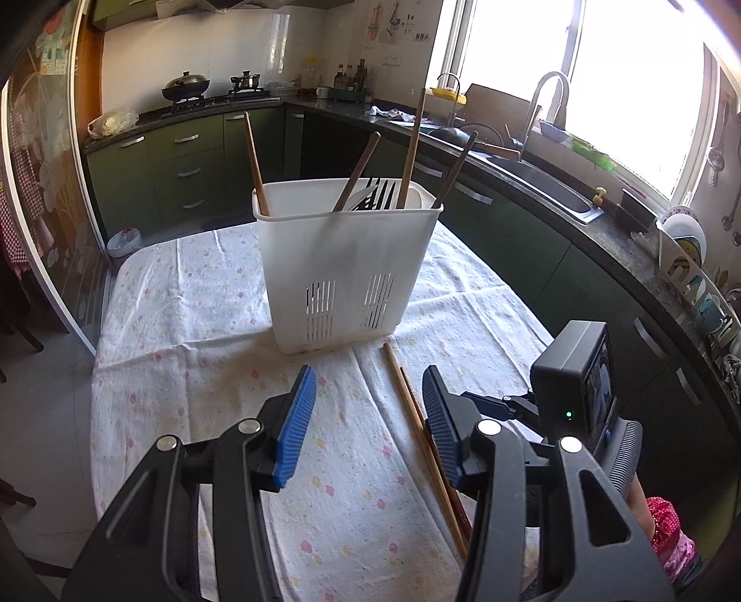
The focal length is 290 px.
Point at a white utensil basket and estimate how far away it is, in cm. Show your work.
Location: (341, 274)
Endpoints: (263, 271), (428, 243)
Size in pixels = √((428 − 263)² + (271 − 243)²) = 167 px
Real size ≈ 13.4 cm
Distance = focal length × real size / size in pixels = 290 × 13.4 / 167 = 23.3 cm
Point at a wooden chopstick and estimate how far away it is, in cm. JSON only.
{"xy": [343, 199], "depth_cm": 18.0}
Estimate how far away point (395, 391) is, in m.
0.271
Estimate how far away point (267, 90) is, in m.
1.644
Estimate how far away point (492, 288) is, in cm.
41.4
